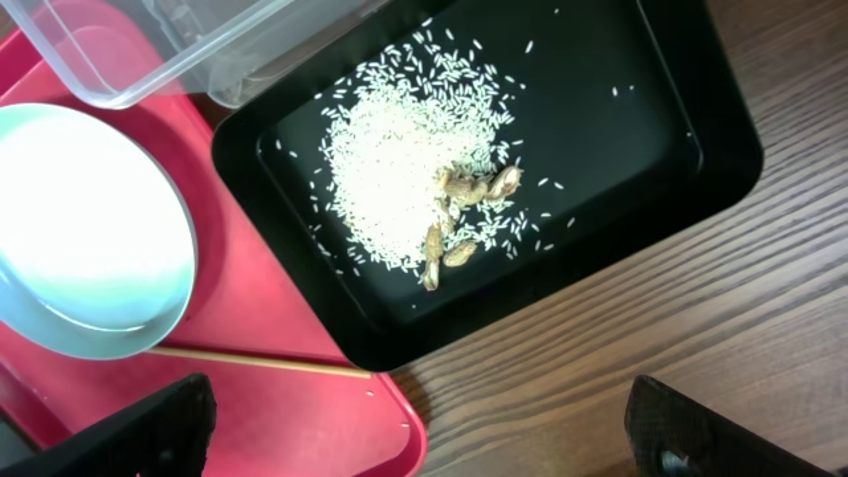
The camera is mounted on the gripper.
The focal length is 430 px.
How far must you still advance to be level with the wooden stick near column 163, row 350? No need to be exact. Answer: 198 mm
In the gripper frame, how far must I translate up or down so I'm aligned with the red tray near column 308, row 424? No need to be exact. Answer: 214 mm down
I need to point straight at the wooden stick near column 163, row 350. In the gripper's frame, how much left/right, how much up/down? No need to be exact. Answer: 205 mm to the left, 151 mm down
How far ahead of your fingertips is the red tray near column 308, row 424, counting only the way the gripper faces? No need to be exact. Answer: 183 mm
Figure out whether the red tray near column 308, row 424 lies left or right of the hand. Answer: left
